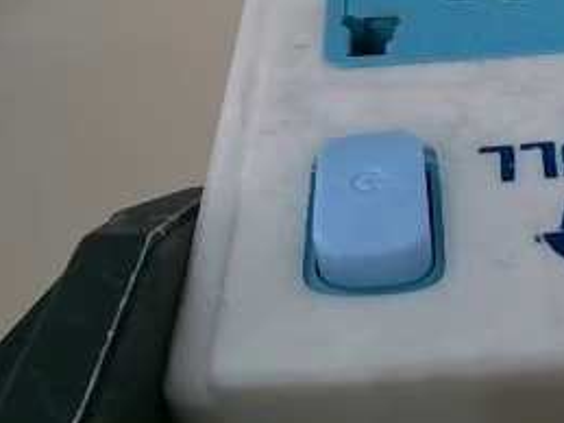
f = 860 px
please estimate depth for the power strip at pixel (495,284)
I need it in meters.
0.074 meters
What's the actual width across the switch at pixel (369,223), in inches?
0.4 inches
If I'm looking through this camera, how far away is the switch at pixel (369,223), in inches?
3.0 inches
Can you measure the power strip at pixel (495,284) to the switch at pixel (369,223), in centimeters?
1.2 centimeters
